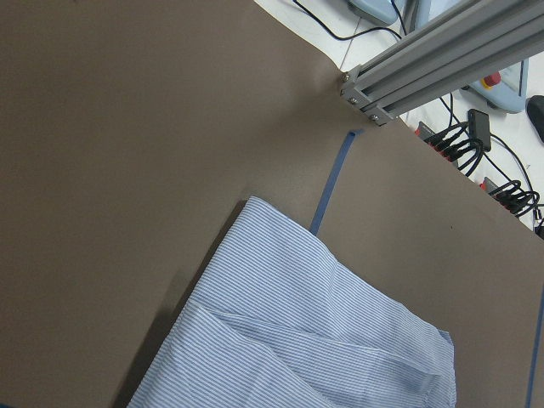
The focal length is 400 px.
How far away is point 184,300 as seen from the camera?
32.1 cm

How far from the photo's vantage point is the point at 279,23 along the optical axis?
1.335 feet

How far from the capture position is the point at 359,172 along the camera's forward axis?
434mm

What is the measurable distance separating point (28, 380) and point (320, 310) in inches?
9.01

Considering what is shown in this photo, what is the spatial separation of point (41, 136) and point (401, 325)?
0.38 metres

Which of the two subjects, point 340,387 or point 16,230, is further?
point 340,387

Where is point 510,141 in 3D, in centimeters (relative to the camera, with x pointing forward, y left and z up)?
(77.4, -46.7, 12.7)

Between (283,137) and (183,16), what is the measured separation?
14.2cm

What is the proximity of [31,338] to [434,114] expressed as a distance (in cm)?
63.2

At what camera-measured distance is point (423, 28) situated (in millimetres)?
345

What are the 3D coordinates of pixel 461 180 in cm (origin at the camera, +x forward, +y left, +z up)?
(51.6, -24.6, 3.4)

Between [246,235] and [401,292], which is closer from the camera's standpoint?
[246,235]

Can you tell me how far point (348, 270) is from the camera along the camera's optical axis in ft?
1.31

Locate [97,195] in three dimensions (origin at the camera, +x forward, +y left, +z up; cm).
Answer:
(30.1, 13.3, 0.8)

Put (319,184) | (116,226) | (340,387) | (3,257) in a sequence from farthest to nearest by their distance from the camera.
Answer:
1. (319,184)
2. (340,387)
3. (116,226)
4. (3,257)

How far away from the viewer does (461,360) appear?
0.47m

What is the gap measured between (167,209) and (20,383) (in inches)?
6.11

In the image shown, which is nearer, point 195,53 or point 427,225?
point 195,53

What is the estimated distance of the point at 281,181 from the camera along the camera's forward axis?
1.259 ft

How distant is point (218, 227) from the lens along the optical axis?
34.6cm

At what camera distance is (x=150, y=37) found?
0.34m

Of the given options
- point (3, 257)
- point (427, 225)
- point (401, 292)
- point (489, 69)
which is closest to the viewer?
point (3, 257)
